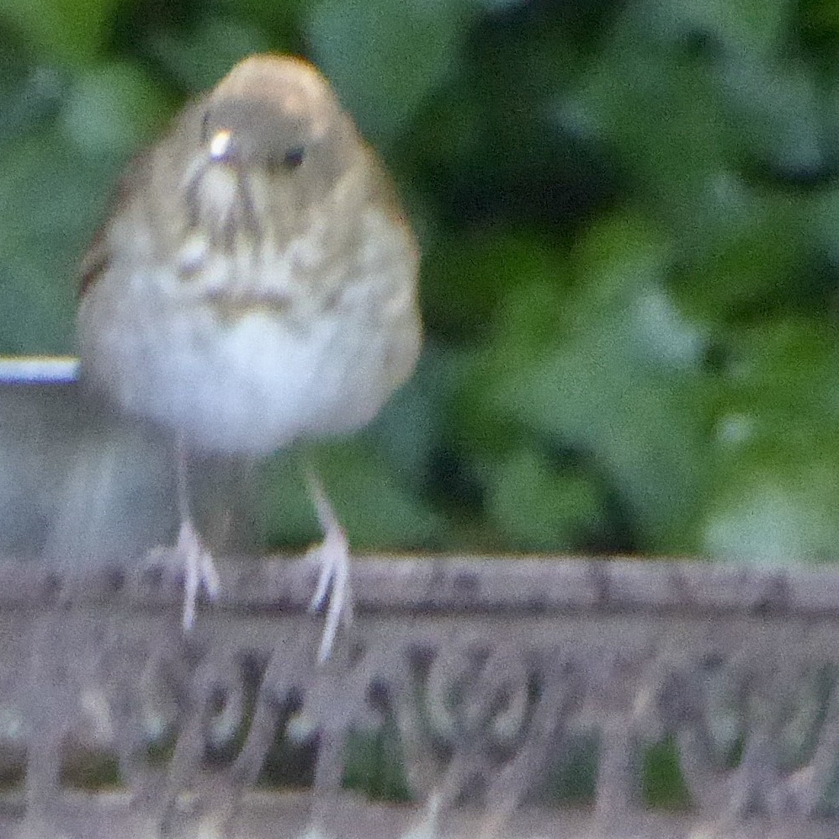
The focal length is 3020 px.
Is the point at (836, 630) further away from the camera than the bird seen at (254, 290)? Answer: No.
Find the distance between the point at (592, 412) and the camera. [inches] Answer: 25.0 inches.
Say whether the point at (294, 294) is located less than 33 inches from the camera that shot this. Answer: Yes.
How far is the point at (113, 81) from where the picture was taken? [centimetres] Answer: 66.1 centimetres.
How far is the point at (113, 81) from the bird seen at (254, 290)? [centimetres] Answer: 7.5 centimetres.
